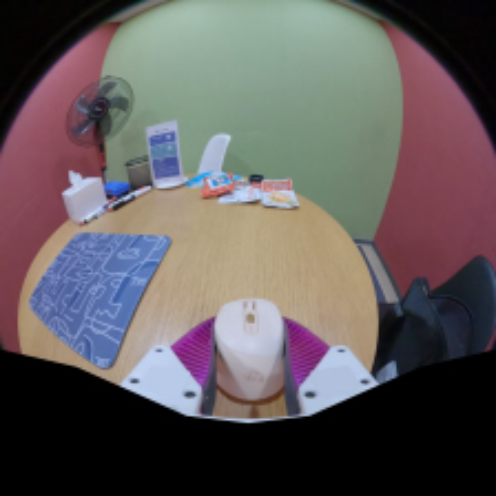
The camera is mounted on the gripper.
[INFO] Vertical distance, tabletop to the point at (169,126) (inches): 7
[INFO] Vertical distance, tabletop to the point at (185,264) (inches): 0
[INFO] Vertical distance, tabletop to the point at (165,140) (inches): 6
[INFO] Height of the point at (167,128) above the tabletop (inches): 7
